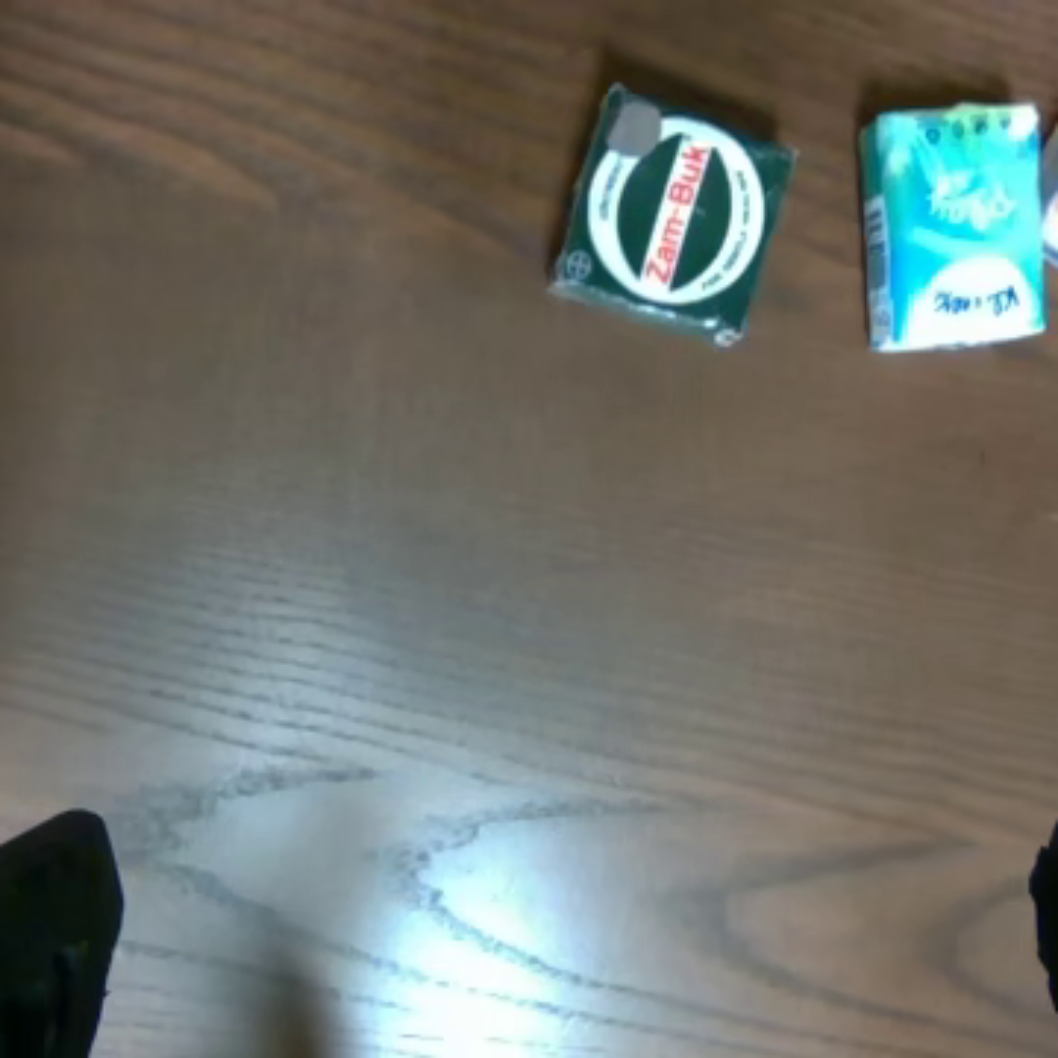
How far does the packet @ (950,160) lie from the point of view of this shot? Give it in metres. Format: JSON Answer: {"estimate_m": 0.298}
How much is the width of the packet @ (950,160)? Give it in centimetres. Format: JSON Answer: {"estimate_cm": 5.3}
